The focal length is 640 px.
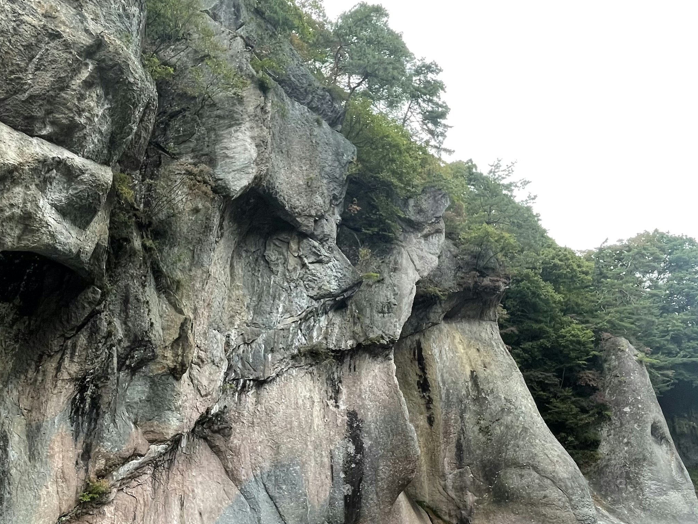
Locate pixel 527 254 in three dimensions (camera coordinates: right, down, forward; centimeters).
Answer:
(766, -26, 2803)

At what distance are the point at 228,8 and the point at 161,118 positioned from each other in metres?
3.91

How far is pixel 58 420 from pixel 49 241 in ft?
9.59

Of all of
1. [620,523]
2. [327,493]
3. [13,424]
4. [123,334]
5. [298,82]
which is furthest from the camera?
[620,523]

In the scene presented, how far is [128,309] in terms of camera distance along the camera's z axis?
10.9 metres

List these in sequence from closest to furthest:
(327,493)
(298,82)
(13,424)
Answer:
(13,424), (327,493), (298,82)

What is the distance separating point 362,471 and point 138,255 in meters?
7.65

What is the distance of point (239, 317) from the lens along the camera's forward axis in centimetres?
1383

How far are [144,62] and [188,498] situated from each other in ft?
26.7

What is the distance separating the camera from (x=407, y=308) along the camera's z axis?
60.6 ft

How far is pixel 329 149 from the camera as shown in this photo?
1701 cm

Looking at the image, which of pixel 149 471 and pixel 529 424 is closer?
pixel 149 471

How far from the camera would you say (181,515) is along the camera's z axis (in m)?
11.0

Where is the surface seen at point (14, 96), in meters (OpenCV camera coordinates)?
(-4.19, -2.04, 8.13)

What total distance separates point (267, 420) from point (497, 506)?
23.5 ft

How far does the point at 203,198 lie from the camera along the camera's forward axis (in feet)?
41.7

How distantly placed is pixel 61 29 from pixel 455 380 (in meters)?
14.3

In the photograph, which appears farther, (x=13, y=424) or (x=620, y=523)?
(x=620, y=523)

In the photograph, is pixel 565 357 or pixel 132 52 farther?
pixel 565 357

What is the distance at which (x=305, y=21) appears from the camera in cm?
2050

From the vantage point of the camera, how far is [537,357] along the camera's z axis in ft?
80.8

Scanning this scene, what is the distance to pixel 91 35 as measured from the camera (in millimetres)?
9097

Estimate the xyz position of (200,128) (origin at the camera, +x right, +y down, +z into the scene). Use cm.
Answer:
(-304, -268, 1334)
